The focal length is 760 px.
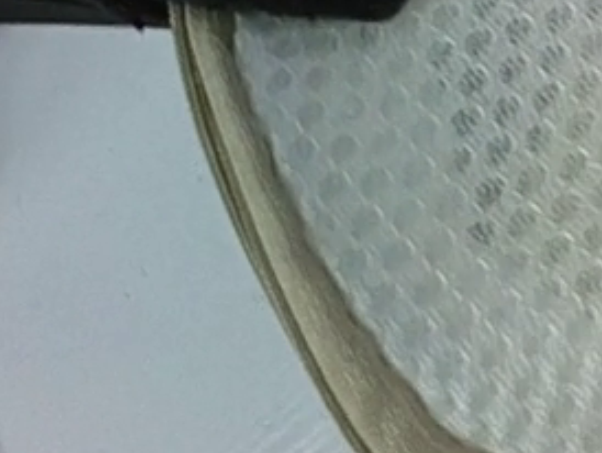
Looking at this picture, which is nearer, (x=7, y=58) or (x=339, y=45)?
(x=339, y=45)

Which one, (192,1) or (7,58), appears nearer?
(192,1)

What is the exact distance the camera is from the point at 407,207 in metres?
0.09

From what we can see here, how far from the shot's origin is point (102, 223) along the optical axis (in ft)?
1.06

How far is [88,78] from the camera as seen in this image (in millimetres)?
352

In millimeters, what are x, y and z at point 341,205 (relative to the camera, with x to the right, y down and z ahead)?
(5, -2, 90)

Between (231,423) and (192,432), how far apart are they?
0.060 ft

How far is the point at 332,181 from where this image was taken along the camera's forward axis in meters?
0.09

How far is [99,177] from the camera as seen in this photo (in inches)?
12.98

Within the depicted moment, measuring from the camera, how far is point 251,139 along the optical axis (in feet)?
0.30

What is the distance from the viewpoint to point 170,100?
1.042 ft

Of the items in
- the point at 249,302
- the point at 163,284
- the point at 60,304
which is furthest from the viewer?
the point at 60,304

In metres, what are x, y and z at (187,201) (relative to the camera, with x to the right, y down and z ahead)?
(-0.045, -0.010, 0.298)

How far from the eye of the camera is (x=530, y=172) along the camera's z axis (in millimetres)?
84

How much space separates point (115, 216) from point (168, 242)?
0.04 meters

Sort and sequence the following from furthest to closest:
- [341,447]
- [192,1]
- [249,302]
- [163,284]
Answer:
[163,284]
[249,302]
[341,447]
[192,1]

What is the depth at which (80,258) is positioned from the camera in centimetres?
32.5

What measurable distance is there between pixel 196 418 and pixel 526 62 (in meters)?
0.22

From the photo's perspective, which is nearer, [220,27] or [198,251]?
[220,27]

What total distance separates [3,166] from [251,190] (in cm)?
32.2

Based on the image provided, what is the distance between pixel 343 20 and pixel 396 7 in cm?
1.0

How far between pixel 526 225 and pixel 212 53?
4.4 centimetres

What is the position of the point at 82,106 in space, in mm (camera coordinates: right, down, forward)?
(-106, -56, 350)
